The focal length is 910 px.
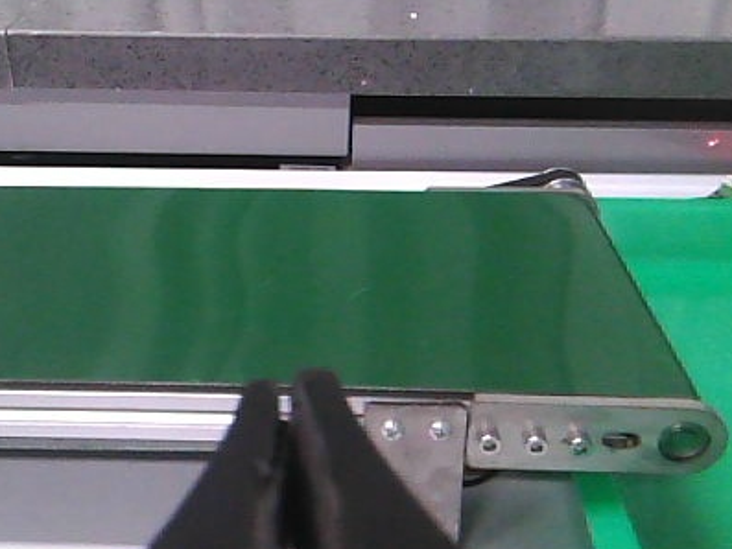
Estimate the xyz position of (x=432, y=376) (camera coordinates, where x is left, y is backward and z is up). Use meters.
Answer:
(-0.022, -0.316, -0.034)

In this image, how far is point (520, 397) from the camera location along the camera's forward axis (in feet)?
1.008

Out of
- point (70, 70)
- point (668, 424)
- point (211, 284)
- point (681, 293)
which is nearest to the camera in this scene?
point (668, 424)

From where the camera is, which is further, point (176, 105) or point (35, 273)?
point (176, 105)

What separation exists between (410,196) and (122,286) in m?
0.145

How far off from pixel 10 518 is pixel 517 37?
0.403m

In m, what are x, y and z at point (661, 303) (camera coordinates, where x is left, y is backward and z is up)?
(-0.150, -0.486, -0.014)

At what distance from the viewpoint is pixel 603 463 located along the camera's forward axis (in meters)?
0.314

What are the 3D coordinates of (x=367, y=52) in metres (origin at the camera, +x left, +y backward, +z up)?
(-0.002, -0.571, 0.141)

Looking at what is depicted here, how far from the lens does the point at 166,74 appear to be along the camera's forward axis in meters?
0.573

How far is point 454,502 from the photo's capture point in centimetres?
32.6

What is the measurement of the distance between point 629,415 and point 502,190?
15.8cm

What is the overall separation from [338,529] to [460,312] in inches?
10.70

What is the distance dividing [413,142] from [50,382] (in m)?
0.372

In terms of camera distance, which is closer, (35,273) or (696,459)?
(696,459)

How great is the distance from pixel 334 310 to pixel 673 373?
119 mm

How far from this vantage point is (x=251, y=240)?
0.390 meters

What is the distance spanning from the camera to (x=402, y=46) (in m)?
0.570

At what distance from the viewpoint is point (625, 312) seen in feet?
1.161

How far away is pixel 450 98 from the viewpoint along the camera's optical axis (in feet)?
2.017

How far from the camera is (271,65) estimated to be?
1.881 ft

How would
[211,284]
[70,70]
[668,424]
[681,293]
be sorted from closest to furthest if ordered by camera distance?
[668,424], [211,284], [681,293], [70,70]

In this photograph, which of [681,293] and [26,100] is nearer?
[681,293]
